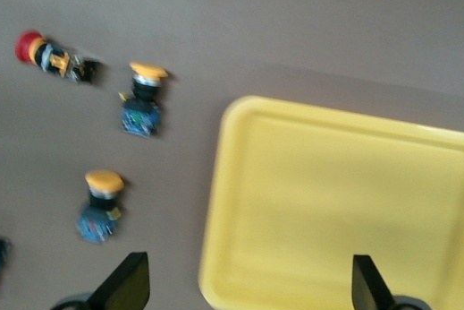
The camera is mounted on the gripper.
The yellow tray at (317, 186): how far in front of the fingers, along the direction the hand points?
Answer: ~25.7 centimetres
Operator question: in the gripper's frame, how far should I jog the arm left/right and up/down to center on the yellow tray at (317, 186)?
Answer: 6.2 centimetres to the right, 3.1 centimetres down
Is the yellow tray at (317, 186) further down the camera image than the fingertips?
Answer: No
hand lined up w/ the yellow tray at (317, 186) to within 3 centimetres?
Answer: No
